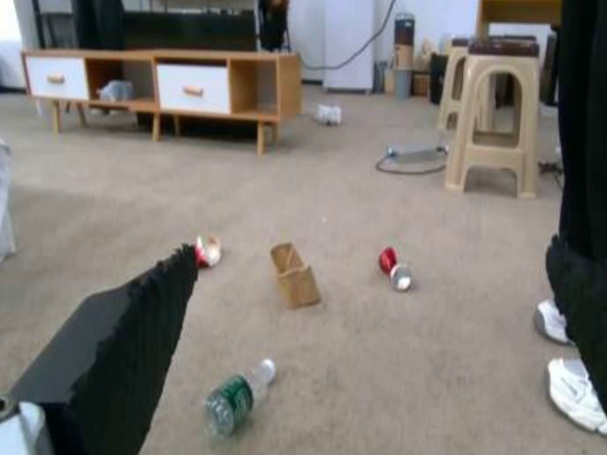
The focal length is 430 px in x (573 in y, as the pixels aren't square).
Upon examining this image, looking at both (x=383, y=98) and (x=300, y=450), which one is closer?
(x=300, y=450)

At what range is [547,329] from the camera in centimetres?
91.4

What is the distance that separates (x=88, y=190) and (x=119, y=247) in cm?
62.8

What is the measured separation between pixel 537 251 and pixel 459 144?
1.947 feet

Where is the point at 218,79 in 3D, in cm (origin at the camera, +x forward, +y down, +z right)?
(244.5, -60.6, -45.7)

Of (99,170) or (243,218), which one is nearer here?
(243,218)

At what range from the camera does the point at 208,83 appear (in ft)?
8.11

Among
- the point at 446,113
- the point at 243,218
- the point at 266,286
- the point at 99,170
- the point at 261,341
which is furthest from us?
the point at 446,113

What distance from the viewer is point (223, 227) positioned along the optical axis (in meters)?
1.53

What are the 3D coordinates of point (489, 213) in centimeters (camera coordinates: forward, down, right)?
(160.4, -4.1, 71.8)

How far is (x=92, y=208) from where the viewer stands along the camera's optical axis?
1712 millimetres

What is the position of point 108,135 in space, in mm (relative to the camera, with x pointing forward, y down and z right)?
(2854, -430, -1224)

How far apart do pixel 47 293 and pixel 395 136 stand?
7.075ft

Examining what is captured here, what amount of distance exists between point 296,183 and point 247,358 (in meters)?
1.11

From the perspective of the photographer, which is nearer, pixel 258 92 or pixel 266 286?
pixel 266 286

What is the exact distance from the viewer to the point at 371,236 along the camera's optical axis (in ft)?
4.74

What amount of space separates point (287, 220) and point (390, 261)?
1.680 feet

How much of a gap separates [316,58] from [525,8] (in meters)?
2.65

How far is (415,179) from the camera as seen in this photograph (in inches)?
78.60

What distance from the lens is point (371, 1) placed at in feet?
14.96

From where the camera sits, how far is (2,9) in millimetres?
4235

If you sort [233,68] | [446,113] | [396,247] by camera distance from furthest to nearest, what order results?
1. [446,113]
2. [233,68]
3. [396,247]

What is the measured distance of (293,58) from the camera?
2456mm
